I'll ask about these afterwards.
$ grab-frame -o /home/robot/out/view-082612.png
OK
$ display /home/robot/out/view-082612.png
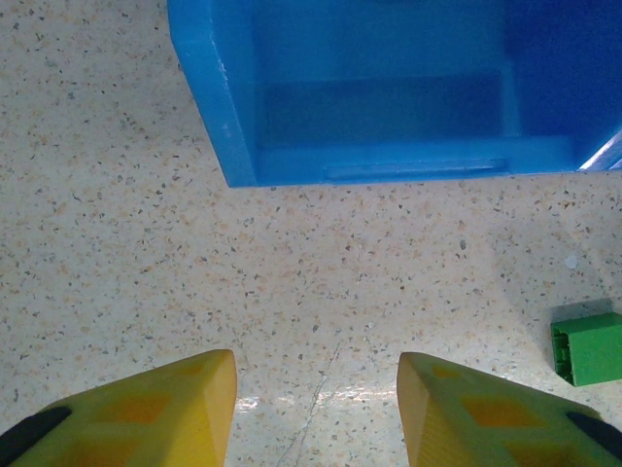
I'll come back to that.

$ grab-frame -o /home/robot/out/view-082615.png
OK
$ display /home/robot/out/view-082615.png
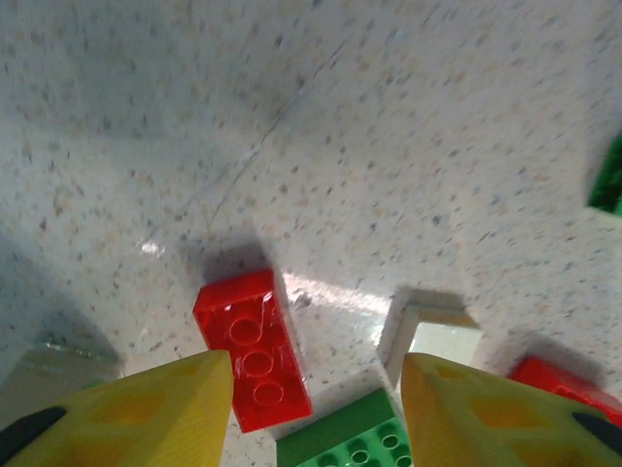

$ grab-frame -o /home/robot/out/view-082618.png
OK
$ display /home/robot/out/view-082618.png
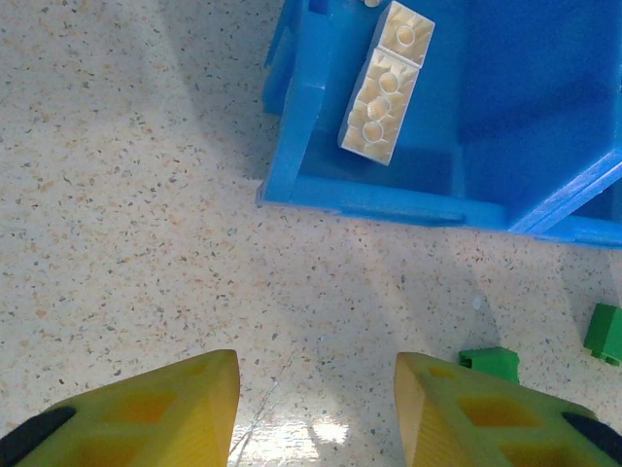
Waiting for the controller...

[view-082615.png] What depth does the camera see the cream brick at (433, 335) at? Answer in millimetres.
approx. 165 millimetres
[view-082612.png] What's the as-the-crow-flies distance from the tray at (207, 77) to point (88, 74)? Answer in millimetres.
approx. 139 millimetres
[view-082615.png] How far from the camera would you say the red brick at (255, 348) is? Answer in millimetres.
approx. 149 millimetres
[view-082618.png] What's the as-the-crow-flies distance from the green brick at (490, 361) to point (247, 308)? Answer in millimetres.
approx. 173 millimetres
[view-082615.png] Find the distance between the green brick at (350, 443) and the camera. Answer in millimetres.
approx. 177 millimetres
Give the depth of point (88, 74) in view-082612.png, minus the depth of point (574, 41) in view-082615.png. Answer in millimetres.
55 millimetres
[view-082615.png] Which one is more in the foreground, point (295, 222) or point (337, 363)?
point (295, 222)
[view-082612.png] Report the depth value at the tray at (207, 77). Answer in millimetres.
approx. 101 millimetres
